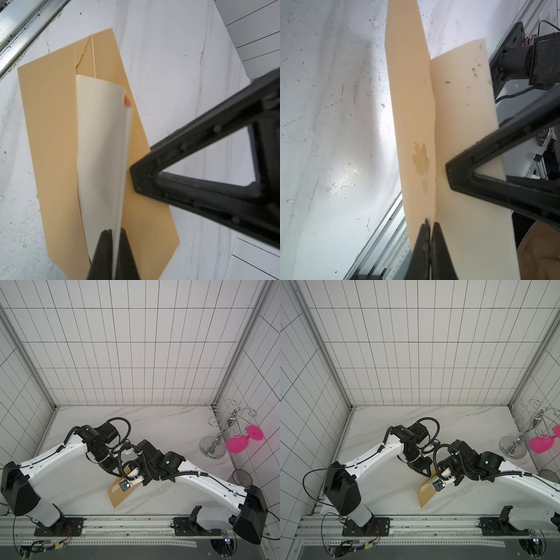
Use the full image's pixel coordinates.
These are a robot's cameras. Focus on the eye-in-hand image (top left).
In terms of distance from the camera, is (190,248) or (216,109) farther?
(190,248)

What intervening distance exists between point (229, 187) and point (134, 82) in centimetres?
26.1

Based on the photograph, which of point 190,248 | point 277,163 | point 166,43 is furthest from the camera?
point 190,248

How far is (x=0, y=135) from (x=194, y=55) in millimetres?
439

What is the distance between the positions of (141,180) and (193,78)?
400 millimetres

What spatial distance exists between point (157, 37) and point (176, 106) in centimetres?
13.9

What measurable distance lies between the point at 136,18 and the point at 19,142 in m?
0.29

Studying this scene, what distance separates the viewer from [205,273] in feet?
1.59

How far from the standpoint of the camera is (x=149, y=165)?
94mm

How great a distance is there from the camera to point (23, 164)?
0.657 feet

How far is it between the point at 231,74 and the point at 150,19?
0.34 metres

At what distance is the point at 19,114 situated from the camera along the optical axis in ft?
0.65

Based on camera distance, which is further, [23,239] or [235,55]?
[235,55]

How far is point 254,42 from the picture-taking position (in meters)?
0.58

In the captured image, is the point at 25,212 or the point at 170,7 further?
the point at 170,7

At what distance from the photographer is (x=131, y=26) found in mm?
313

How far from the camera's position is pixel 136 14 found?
32.2 centimetres

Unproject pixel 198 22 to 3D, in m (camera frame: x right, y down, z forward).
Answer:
(0.140, -0.272, 0.451)

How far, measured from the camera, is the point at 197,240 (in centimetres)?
46.2

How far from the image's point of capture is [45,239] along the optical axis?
182 millimetres

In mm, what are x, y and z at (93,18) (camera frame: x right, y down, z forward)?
(-75, -182, 264)

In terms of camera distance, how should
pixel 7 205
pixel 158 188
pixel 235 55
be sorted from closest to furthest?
pixel 158 188, pixel 7 205, pixel 235 55

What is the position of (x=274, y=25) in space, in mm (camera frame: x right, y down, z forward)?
(360, -291, 532)
